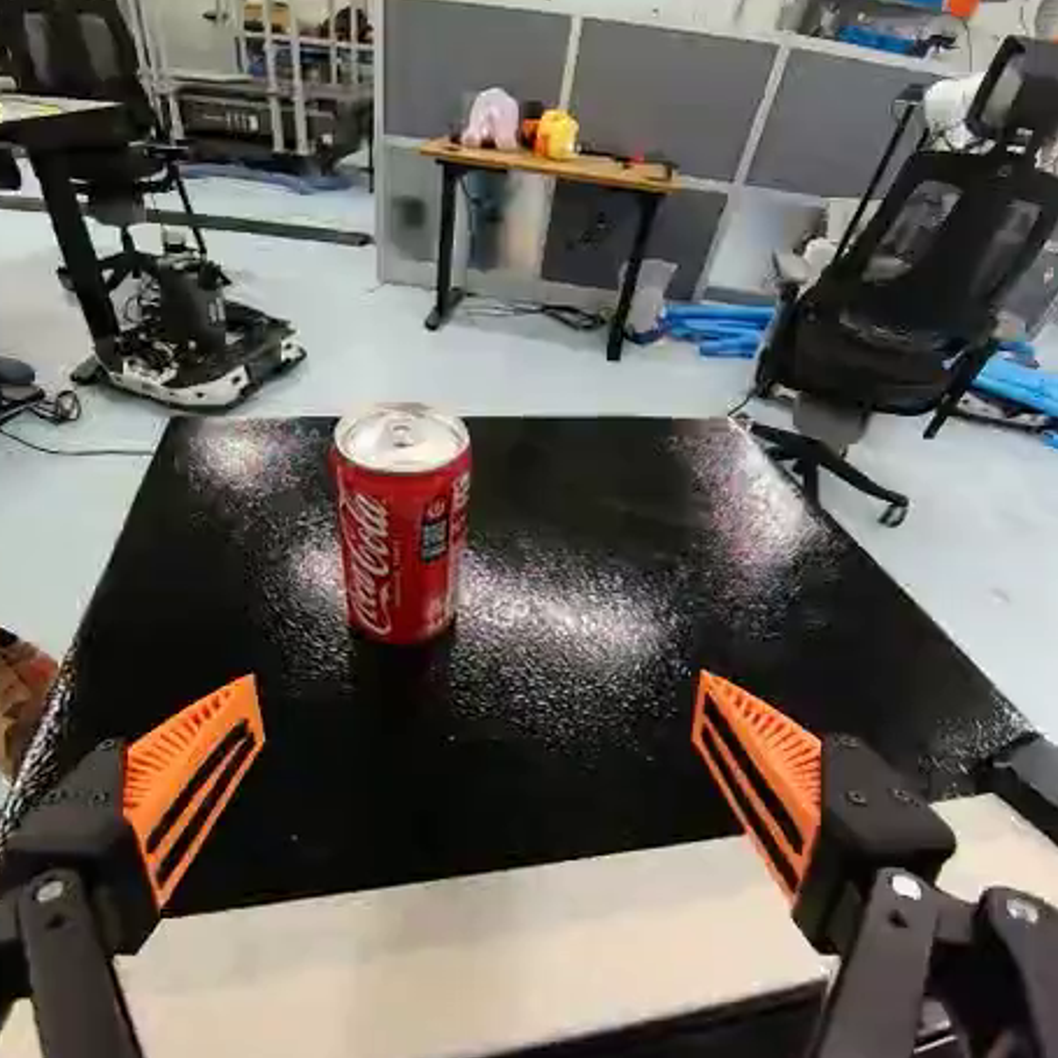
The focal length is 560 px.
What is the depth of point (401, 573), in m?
0.24
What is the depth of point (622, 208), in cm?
259.2
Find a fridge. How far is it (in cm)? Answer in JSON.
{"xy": [568, 782], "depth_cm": 23.5}
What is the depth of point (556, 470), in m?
0.41
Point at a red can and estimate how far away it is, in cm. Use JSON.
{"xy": [403, 547], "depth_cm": 23.3}
